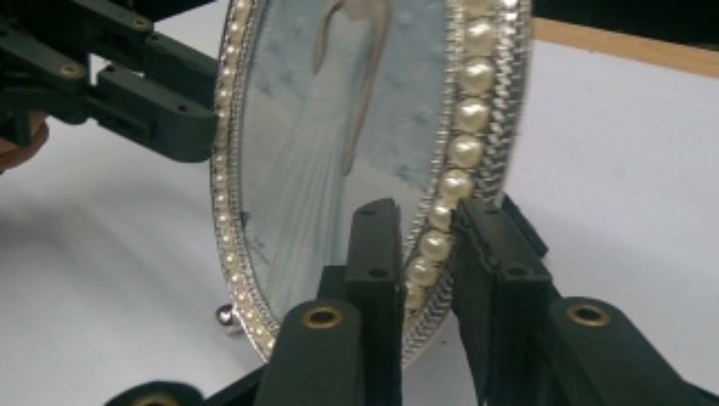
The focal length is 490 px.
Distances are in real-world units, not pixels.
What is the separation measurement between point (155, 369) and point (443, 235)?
14.4 centimetres

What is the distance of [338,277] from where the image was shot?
0.265 feet

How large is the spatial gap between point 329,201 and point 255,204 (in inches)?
1.57

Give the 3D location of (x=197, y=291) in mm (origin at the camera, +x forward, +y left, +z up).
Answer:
(223, 73, -40)

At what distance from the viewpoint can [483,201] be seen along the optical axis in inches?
3.84

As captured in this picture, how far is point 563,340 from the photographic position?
0.209 feet

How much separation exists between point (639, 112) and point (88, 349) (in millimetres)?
327

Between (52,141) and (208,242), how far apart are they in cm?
17.6

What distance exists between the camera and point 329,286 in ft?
0.258

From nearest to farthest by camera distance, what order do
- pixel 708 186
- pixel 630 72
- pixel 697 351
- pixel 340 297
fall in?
pixel 340 297, pixel 697 351, pixel 708 186, pixel 630 72

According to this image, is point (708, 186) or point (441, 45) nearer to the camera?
point (441, 45)

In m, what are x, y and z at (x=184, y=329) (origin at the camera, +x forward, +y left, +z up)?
(0.207, 0.074, -0.053)

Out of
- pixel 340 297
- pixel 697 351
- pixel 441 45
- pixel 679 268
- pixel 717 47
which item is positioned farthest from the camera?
pixel 717 47

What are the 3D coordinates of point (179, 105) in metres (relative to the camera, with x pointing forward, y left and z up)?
(0.172, 0.062, 0.034)

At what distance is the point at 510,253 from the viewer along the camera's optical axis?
0.079 meters

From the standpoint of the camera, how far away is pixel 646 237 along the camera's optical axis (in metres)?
0.219

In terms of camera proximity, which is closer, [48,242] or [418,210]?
[418,210]

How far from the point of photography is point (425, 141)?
0.366ft

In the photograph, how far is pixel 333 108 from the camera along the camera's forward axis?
15.3 cm

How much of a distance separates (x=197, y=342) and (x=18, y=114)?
0.105m

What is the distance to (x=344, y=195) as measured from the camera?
0.492ft

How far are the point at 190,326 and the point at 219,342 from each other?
17 mm
